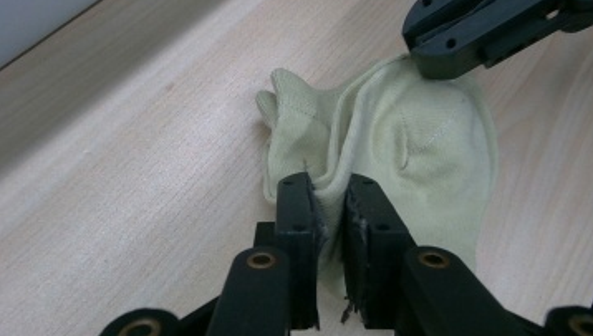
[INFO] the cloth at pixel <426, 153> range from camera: 13 cm.
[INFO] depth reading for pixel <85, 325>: 12 cm.
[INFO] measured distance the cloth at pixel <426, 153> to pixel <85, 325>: 13 cm.
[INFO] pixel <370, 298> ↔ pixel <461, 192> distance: 8 cm.
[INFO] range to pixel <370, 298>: 7 cm.
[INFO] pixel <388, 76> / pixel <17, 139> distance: 13 cm.
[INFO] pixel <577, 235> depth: 16 cm.
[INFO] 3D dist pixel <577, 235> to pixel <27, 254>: 22 cm.
